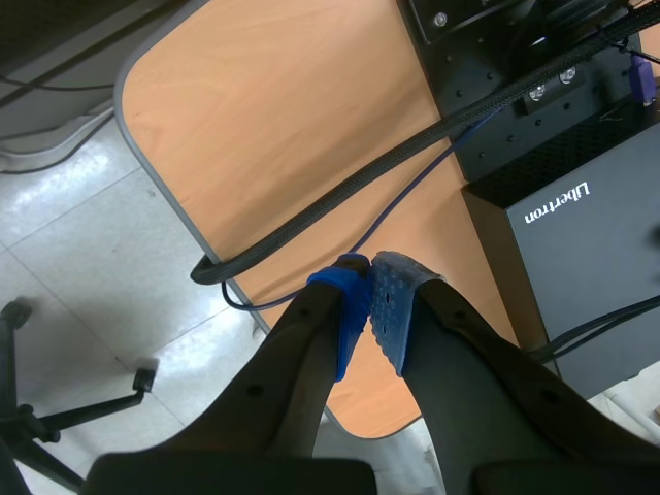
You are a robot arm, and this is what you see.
Query: How far is the black box at pixel (578, 248) from me, looking through this camera, in mm?
Result: 343 millimeters.
Query: Depth reading at the wooden desk at pixel (289, 124), in mm?
Result: 337 millimeters.
Query: Depth estimate for the spot at (228, 372), please. Report lengths in mm.
Result: 1220 millimeters.
